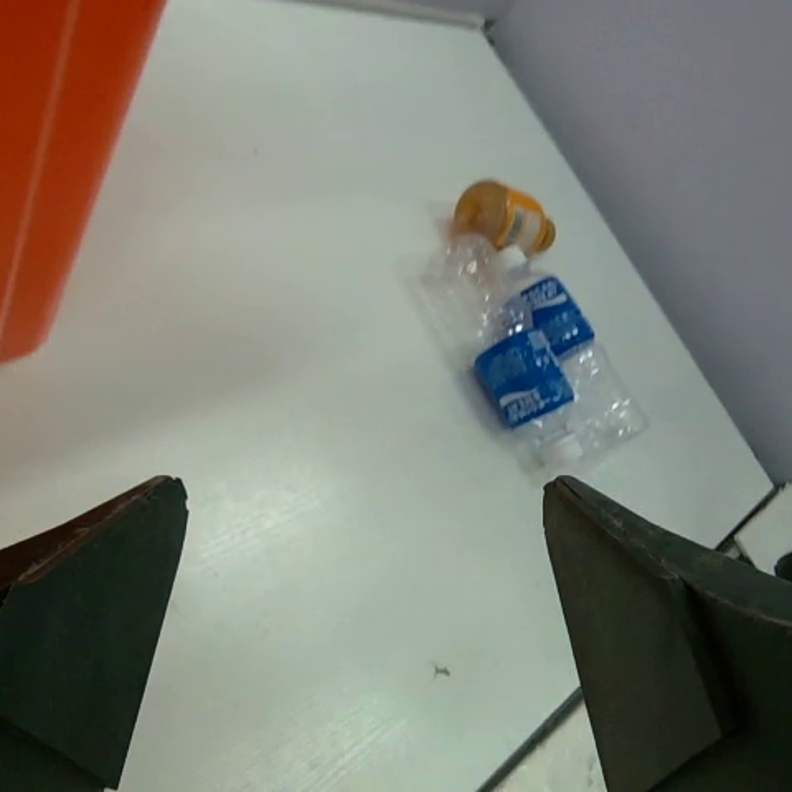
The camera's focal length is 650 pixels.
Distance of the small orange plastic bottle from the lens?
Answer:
around 59.5 centimetres
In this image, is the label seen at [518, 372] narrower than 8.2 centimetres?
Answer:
yep
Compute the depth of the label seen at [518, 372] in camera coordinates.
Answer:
around 52.3 centimetres
